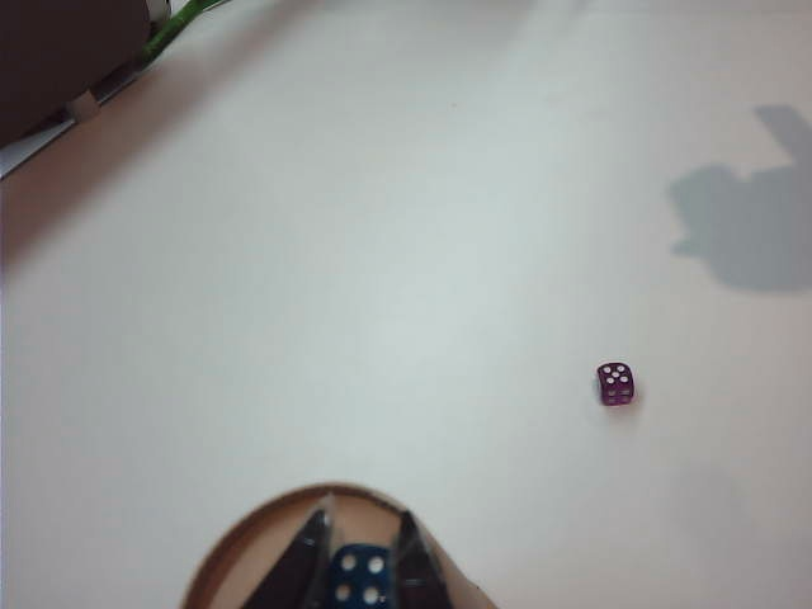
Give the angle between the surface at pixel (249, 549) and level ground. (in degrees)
18°.
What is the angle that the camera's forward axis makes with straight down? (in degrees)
44°.
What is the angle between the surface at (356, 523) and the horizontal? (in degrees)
3°.
